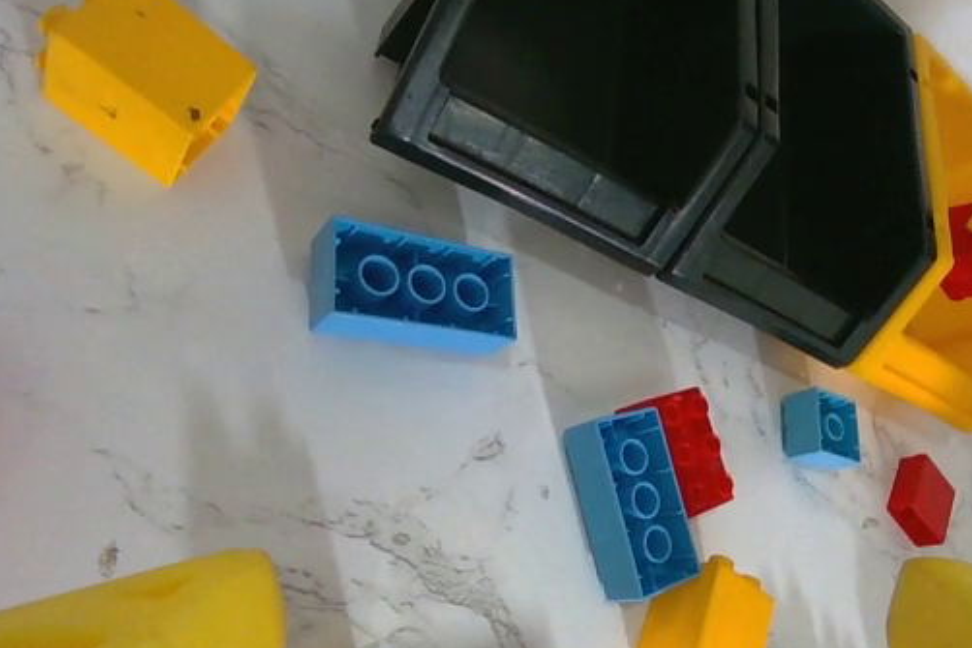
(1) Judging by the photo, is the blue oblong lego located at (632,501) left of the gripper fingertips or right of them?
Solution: right
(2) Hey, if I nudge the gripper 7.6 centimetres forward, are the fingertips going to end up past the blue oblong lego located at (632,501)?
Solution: no
